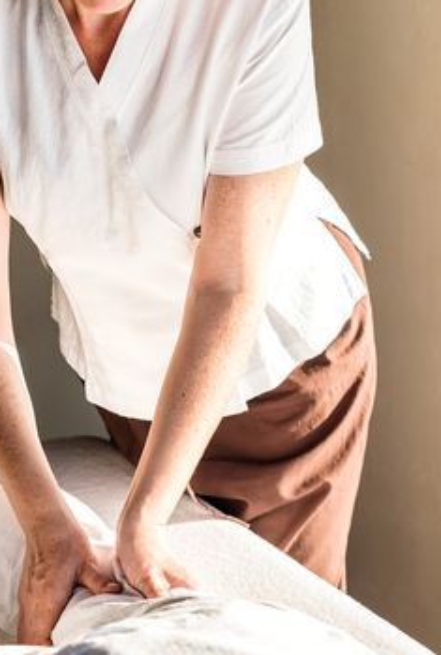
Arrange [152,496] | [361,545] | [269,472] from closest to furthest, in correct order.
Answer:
[152,496] → [269,472] → [361,545]

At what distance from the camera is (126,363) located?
198 centimetres

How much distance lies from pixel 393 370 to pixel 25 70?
1.09 meters

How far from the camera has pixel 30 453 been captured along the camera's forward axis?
1721 millimetres

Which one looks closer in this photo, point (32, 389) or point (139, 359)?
point (139, 359)

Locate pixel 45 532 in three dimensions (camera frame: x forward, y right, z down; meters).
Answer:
(1.67, -0.19, 0.23)

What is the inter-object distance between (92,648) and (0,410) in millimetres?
634

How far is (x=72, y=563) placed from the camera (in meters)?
1.65

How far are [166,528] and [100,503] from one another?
0.61ft

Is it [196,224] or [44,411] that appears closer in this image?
[196,224]

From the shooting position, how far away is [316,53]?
2.78m

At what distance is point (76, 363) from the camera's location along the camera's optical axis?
6.83 feet

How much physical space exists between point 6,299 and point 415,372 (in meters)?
0.96

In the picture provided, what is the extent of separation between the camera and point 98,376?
2028mm

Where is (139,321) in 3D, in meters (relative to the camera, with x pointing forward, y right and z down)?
(1.92, -0.10, -0.01)

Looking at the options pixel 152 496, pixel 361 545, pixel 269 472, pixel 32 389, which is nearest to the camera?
pixel 152 496

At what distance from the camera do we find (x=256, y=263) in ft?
5.71

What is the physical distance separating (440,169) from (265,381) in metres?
0.61

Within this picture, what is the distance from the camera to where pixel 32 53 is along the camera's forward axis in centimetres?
178

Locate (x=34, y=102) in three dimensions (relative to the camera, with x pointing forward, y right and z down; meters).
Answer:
(1.79, -0.22, -0.27)

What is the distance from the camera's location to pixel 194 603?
132 centimetres

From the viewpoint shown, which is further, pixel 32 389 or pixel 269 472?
pixel 32 389

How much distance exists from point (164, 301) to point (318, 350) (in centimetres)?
24
